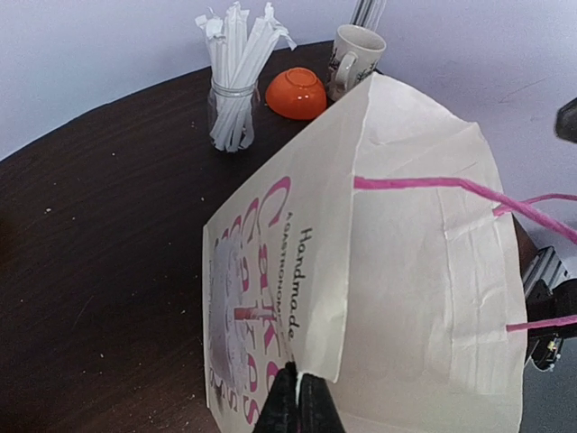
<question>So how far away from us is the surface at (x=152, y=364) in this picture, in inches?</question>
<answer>12.0 inches</answer>
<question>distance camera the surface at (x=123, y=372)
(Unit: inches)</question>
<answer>11.5 inches</answer>
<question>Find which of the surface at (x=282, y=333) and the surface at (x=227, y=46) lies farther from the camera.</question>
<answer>the surface at (x=227, y=46)</answer>
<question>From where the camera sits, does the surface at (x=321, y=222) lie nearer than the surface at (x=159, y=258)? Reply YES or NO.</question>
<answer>YES</answer>
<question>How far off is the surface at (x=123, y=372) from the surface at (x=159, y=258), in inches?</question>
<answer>6.0 inches</answer>
